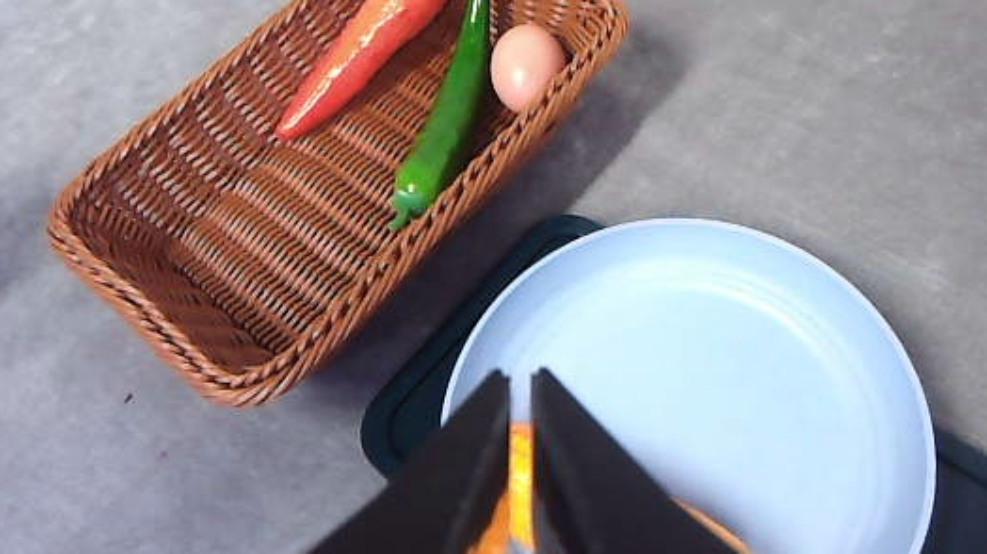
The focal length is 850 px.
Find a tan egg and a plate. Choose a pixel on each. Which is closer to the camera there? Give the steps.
Tan egg: at (528, 55), depth: about 47.4 cm
Plate: at (741, 370), depth: about 38.8 cm
Compare the depths: 38.8 < 47.4
Closer: plate
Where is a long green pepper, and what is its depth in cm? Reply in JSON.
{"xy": [436, 159], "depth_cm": 44.9}
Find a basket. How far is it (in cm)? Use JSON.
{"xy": [240, 244], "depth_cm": 48.4}
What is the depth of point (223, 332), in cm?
43.0
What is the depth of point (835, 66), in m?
0.493
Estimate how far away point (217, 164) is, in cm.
50.9
